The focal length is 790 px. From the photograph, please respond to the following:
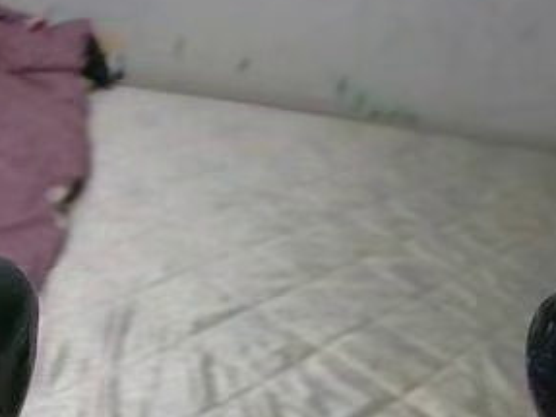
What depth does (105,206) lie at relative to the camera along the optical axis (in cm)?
98.5

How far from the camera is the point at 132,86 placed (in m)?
1.410

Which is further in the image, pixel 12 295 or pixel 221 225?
pixel 221 225

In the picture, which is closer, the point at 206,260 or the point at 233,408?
the point at 233,408

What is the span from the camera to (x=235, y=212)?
1037 mm

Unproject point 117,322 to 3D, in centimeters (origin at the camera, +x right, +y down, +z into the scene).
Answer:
(-16.1, 11.5, 77.4)

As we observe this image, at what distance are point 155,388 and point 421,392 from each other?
26.2 centimetres

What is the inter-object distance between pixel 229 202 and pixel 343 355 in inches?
13.09

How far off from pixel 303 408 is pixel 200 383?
3.82 inches

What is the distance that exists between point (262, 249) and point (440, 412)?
0.313m

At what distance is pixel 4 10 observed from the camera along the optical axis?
1.325m

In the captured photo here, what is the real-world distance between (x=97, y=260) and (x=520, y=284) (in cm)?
53.0

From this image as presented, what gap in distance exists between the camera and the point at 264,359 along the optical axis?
769mm

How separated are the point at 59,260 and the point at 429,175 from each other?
2.168ft

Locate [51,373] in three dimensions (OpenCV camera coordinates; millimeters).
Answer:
(-204, 148, 689)

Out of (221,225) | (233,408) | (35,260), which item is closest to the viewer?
(233,408)

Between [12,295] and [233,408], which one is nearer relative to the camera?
[12,295]

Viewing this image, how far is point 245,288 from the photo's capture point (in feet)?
2.886

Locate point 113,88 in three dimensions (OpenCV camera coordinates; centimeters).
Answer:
(-28.6, -20.6, 136.8)

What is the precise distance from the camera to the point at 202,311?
0.821 metres

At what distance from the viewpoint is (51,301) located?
78.7cm

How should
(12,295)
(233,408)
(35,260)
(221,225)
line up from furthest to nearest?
(221,225) > (35,260) > (233,408) > (12,295)

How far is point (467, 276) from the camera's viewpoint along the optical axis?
3.308 ft
